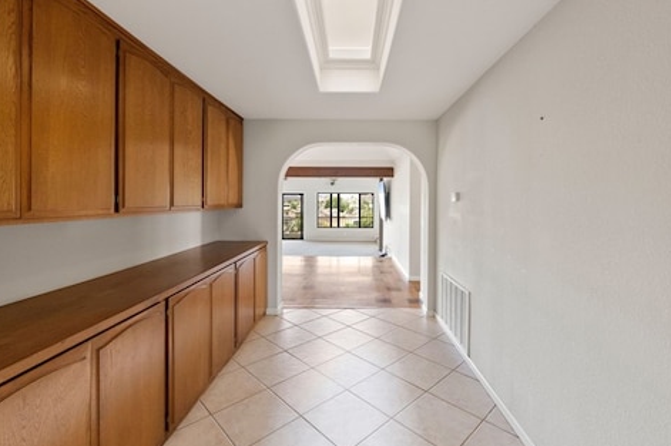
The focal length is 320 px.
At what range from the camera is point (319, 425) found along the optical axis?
6.76 ft

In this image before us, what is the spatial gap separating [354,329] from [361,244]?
7.09 metres

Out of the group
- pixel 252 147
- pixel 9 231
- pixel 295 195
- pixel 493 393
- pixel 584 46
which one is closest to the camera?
pixel 584 46

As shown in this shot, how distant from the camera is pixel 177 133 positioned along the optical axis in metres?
2.45

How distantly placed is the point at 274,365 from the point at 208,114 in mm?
2286

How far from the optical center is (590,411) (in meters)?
1.34

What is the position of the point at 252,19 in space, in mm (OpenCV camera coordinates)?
(-431, -1082, 1616)

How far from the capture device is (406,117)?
3517mm

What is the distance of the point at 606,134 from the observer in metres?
1.19

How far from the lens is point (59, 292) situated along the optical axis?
1.79m

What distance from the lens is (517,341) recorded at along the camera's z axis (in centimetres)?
190

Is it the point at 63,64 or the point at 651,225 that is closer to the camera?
the point at 651,225

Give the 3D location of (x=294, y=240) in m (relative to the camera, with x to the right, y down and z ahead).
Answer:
(-1.45, 0.53, 11.60)

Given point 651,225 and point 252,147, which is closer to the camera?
point 651,225

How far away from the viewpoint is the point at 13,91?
1.24 m

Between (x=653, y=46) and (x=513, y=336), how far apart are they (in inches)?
62.9

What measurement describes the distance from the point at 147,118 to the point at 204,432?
197 cm

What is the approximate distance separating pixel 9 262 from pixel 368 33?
248cm

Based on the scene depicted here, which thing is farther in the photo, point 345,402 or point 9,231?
point 345,402

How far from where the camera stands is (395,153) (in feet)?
22.3

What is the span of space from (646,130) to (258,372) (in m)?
2.76

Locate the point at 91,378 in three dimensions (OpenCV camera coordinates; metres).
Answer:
(-0.98, 0.61, 1.37)

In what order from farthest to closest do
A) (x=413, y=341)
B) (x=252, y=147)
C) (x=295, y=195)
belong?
(x=295, y=195)
(x=252, y=147)
(x=413, y=341)
